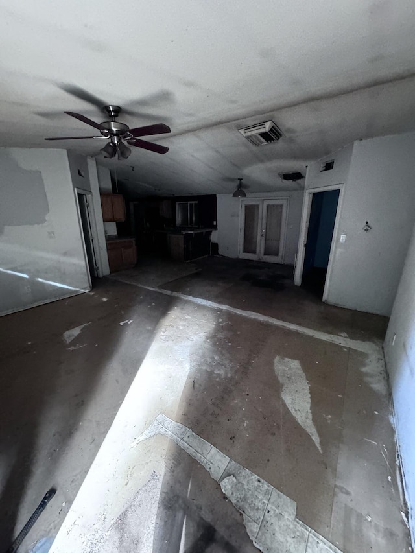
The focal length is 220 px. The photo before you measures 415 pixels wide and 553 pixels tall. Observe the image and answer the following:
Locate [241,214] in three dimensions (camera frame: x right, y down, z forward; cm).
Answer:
(114, -208, 725)

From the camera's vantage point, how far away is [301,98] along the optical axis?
2.31m

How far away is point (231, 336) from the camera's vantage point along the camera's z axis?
302 centimetres

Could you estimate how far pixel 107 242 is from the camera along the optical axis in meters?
5.75

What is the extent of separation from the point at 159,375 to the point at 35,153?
414 centimetres

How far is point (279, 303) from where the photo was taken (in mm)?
4070

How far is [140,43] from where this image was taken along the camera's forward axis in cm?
145

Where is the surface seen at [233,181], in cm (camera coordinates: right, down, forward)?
(72, -262, 596)

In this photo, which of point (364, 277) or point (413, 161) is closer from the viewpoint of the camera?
point (413, 161)

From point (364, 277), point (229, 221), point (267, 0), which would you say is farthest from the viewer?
point (229, 221)

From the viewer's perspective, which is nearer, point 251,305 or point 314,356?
point 314,356

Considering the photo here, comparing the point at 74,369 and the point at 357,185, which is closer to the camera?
the point at 74,369

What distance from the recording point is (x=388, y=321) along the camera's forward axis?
11.2ft

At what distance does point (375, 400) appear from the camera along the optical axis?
79.7 inches

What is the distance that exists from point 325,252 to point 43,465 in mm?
6736

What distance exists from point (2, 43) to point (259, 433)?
126 inches

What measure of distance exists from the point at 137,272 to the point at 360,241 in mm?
5072

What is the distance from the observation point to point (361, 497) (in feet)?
4.40

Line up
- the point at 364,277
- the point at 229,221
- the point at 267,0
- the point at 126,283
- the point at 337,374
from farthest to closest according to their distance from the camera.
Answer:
1. the point at 229,221
2. the point at 126,283
3. the point at 364,277
4. the point at 337,374
5. the point at 267,0

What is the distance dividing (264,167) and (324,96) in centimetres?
256

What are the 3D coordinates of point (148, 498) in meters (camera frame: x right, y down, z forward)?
(-0.36, 1.37, 1.33)

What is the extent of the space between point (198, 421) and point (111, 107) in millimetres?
3226

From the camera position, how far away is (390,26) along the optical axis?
133cm
